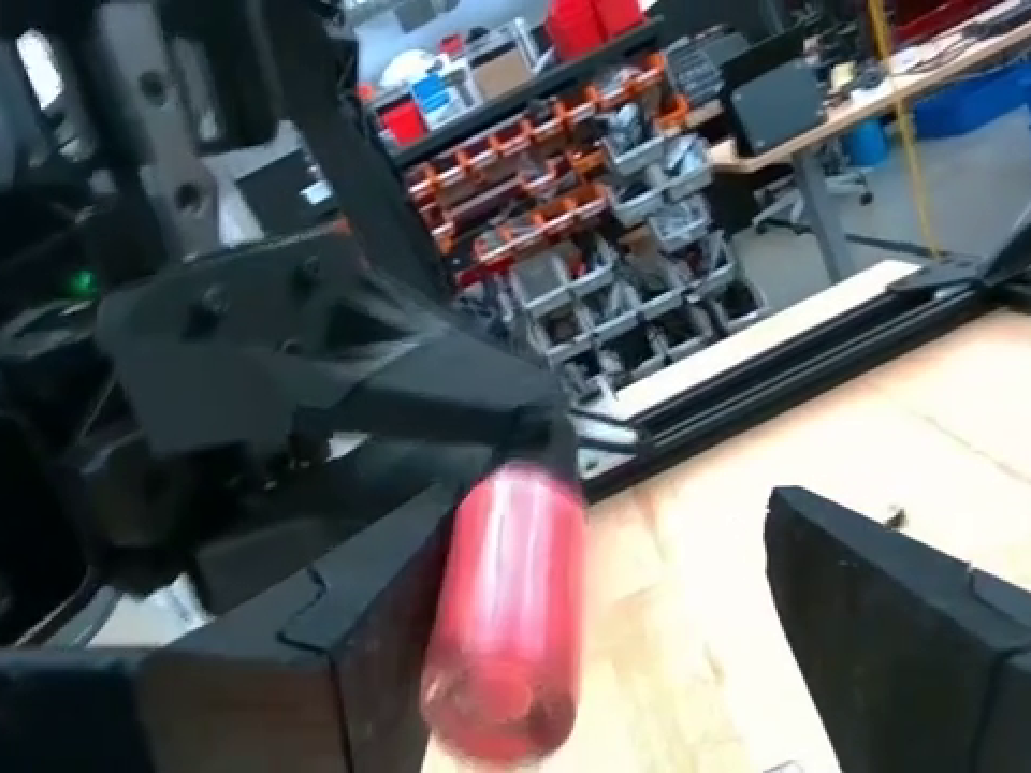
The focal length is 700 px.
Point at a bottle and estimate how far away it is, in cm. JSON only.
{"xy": [503, 658], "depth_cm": 7.4}
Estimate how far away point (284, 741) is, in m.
0.05
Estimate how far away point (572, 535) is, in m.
0.09
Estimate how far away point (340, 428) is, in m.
0.12
